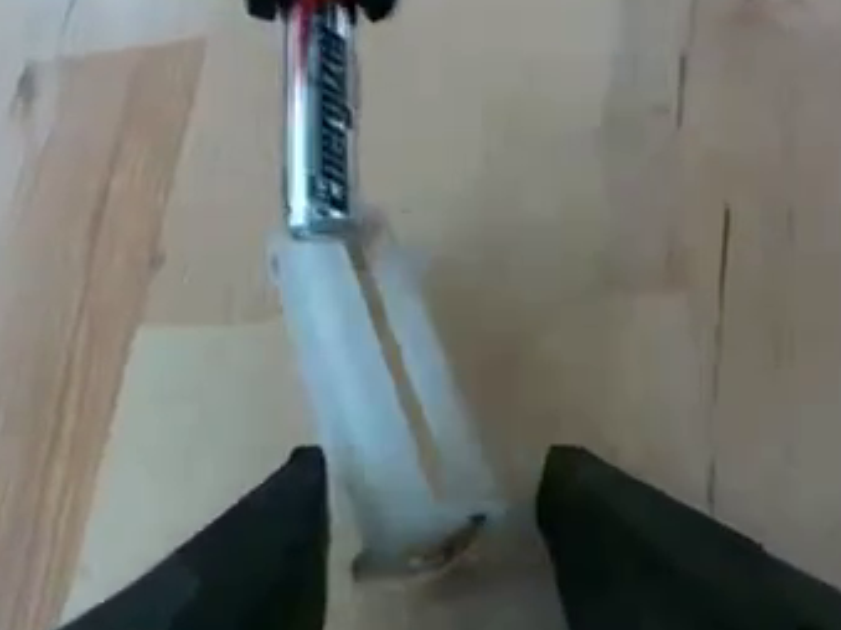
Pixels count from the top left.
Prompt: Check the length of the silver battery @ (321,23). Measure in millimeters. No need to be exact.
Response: 30

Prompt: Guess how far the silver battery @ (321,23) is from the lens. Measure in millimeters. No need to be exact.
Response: 103

